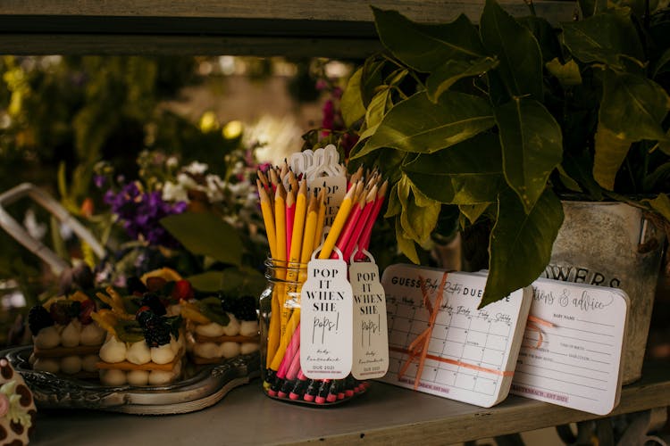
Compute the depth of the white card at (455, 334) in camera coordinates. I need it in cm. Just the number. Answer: 101.3
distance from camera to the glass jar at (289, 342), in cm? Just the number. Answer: 97.6
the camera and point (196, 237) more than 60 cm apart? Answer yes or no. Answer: Yes.
